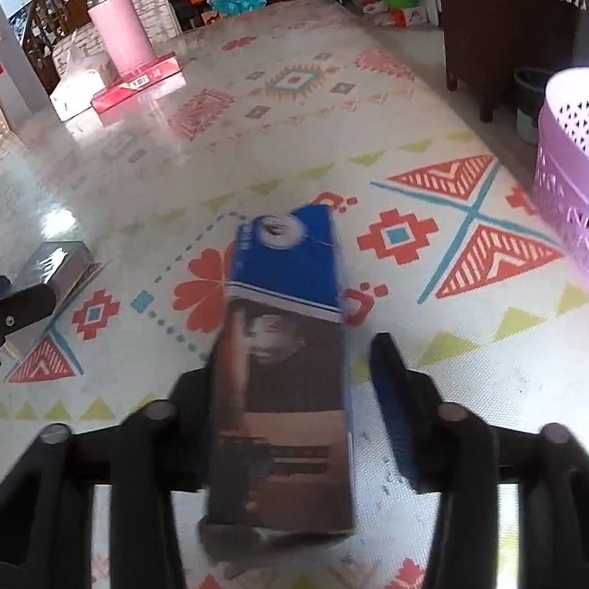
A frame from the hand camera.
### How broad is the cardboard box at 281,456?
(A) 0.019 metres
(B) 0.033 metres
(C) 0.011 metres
(B)

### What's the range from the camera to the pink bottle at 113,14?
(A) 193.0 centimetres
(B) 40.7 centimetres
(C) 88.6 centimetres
(B)

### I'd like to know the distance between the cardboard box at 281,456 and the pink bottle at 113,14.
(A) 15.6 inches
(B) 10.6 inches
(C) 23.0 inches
(C)

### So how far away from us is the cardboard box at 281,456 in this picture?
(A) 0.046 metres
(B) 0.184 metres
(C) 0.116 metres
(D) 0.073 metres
(D)

